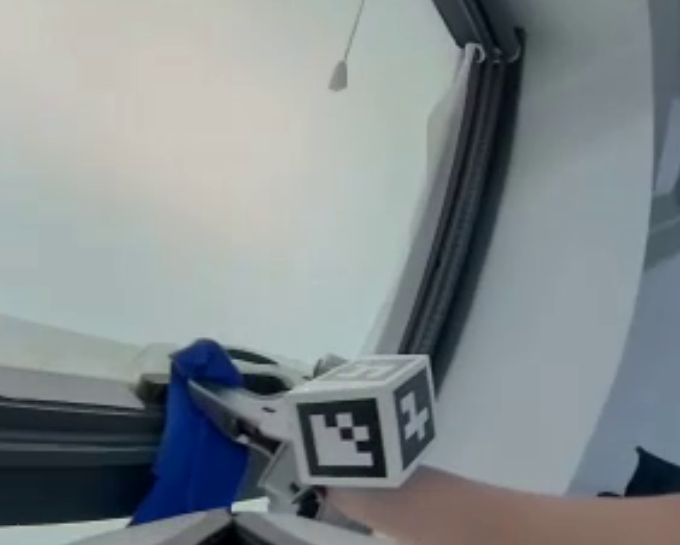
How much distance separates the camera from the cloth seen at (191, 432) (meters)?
0.267
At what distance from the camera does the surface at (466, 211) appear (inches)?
26.5
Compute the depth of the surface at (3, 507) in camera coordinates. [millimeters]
151
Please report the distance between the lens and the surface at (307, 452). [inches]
8.3
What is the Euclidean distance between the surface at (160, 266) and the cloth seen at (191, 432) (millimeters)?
154
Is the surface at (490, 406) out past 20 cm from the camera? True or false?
true
